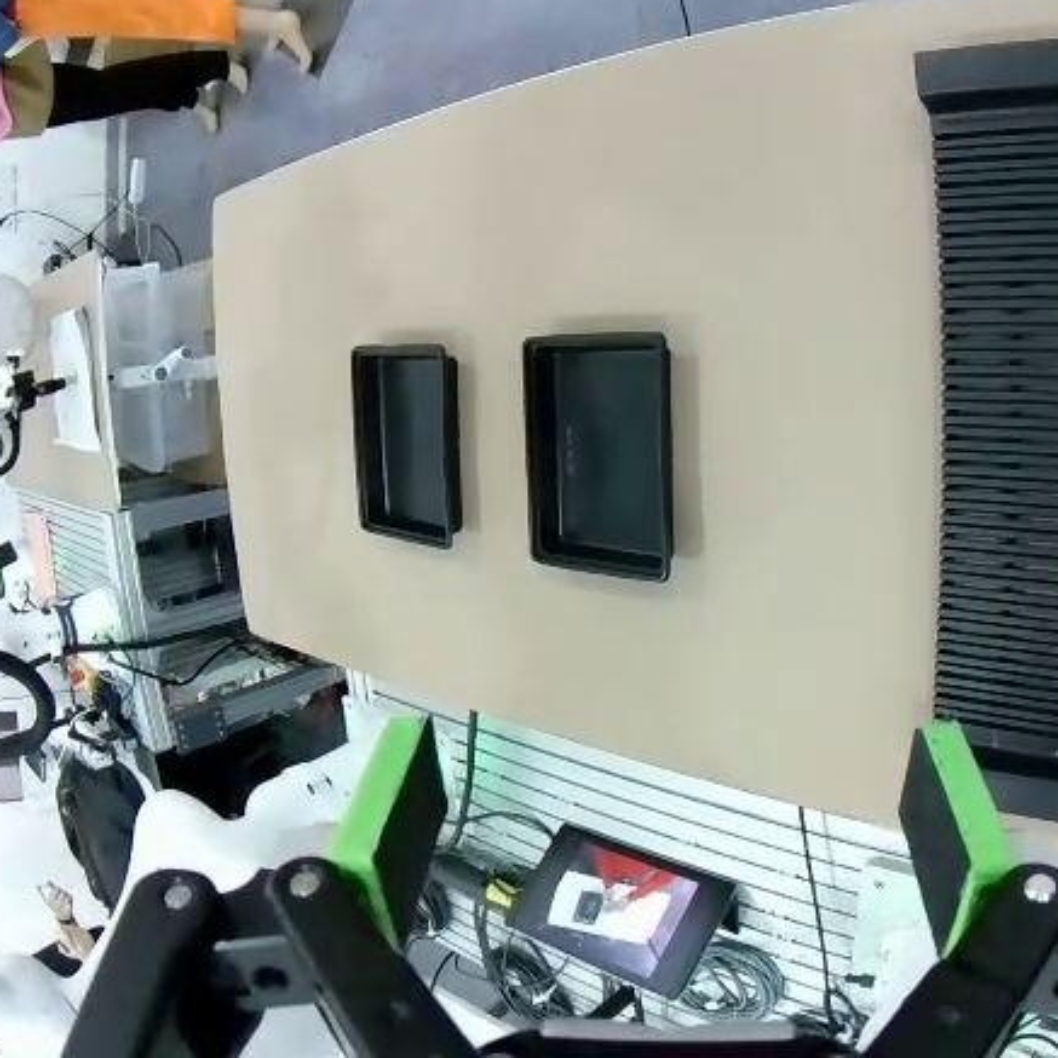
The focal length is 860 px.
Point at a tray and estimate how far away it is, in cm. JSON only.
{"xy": [599, 391], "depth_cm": 70.2}
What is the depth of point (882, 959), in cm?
75.9
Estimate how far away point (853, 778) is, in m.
0.632
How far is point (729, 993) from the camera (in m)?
0.910
